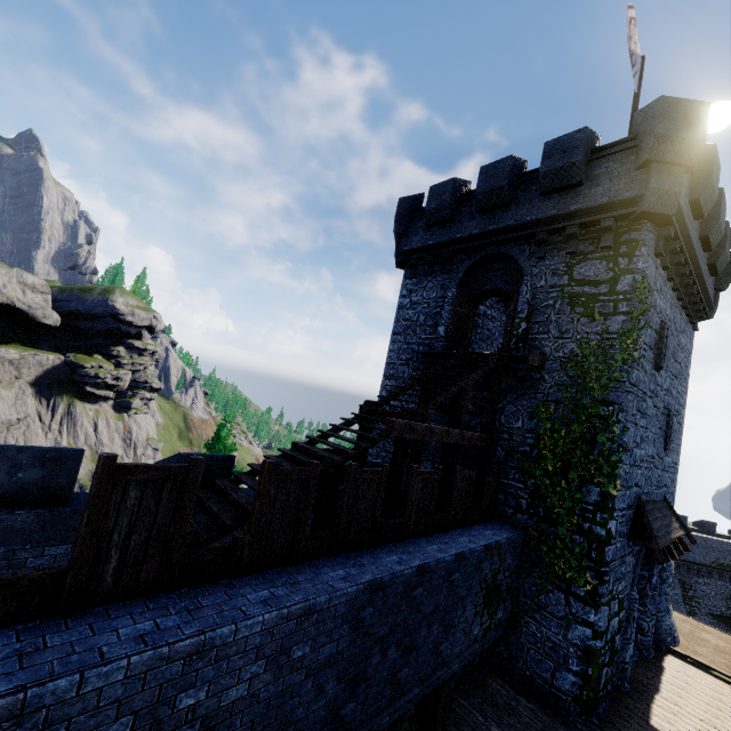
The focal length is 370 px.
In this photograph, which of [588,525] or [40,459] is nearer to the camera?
[40,459]

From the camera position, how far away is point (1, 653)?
3.28m

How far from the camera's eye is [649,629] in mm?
13477

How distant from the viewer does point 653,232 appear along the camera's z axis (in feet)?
35.9

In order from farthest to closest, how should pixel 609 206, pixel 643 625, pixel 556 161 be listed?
1. pixel 643 625
2. pixel 556 161
3. pixel 609 206

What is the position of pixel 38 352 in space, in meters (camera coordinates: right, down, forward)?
(-55.99, -2.25, 62.53)

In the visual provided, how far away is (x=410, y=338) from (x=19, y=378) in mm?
74496

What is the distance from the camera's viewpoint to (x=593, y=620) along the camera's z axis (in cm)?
971

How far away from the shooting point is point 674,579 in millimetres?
34844

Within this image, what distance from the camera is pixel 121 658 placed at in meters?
3.51

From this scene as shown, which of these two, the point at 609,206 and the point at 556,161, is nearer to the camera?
the point at 609,206

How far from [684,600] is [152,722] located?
49.8 meters

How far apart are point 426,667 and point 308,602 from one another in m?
4.35

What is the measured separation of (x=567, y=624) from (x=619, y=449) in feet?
16.4

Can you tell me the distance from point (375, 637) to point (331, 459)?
315 centimetres

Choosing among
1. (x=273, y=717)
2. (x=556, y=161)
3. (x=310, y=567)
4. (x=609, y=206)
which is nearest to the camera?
(x=273, y=717)

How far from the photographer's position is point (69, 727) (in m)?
3.22

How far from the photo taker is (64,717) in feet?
10.5

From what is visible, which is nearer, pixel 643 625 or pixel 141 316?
pixel 643 625

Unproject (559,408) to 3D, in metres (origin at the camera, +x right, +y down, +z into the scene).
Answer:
(6.03, 1.33, 11.39)

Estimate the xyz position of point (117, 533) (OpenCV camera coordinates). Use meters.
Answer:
(-2.88, 1.96, 4.24)

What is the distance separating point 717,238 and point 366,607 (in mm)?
17552

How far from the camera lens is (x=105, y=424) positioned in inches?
2913
